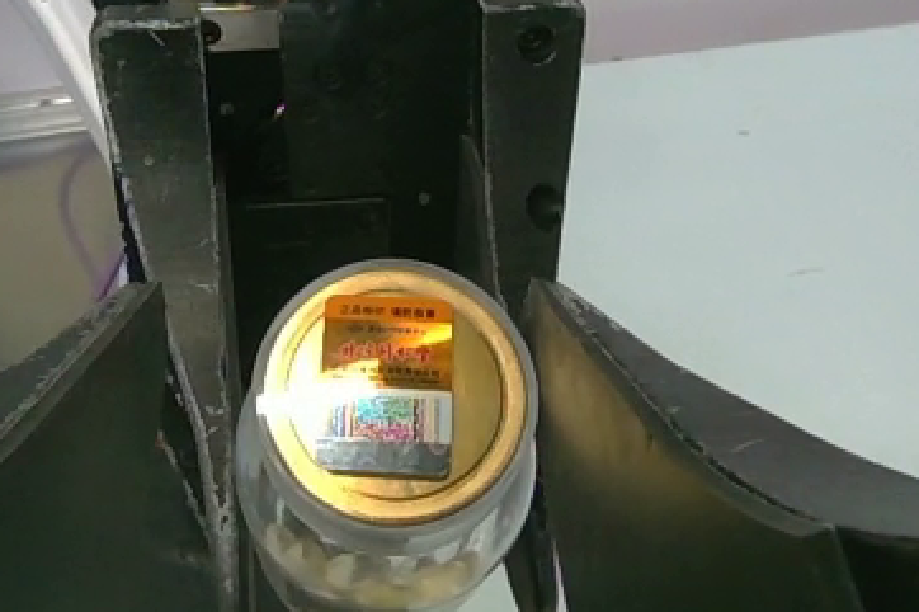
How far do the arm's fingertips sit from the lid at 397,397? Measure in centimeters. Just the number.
1.8

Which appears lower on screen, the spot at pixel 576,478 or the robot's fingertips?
the spot at pixel 576,478

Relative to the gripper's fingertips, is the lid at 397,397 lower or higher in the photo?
lower

